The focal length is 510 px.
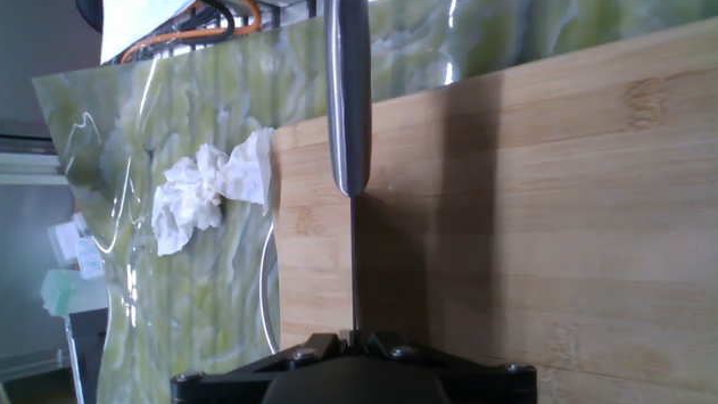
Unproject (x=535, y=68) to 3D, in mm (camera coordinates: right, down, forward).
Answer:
(80, -61, 234)

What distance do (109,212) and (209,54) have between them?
0.230m

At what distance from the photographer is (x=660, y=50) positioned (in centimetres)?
20.0

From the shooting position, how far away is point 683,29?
0.195m

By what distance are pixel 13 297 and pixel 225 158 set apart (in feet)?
5.911

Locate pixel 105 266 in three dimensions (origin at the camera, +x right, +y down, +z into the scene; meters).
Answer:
(-0.292, 0.075, 0.599)

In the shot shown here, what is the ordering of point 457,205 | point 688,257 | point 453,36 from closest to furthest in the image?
point 688,257, point 457,205, point 453,36

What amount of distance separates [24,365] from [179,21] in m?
1.868

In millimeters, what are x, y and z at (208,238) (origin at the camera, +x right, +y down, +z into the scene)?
(-133, 32, 458)

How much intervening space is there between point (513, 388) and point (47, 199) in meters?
2.083

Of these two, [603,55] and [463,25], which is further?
[463,25]

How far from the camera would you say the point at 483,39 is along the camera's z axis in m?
0.271

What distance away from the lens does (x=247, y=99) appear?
16.39 inches

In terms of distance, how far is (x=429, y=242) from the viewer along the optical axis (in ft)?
0.903

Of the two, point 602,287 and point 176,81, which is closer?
point 602,287

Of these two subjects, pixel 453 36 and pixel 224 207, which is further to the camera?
pixel 224 207

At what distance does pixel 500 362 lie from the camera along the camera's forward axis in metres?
0.248

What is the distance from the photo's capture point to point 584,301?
0.726 ft

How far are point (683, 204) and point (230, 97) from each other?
0.343 meters

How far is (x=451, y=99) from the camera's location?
10.43 inches

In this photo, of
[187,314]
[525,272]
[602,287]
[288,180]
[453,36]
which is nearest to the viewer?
[602,287]

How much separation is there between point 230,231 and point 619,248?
0.311 metres

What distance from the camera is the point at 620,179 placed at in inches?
8.28
